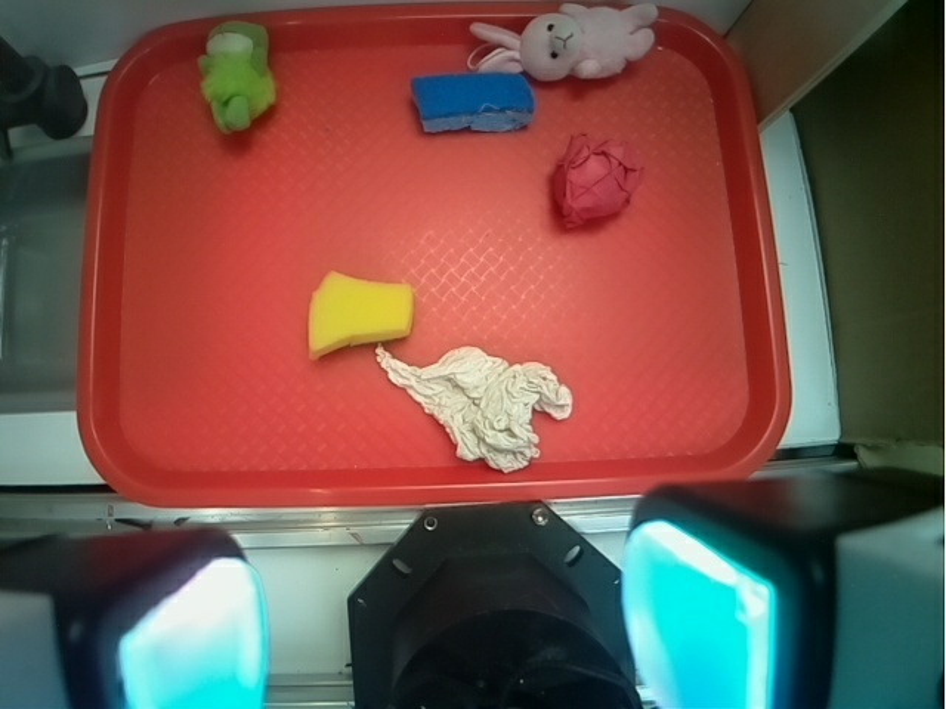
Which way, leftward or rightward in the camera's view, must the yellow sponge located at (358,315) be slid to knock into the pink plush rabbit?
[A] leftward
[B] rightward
[B]
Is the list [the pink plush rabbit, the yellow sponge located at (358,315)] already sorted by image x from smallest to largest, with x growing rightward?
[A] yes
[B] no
[B]
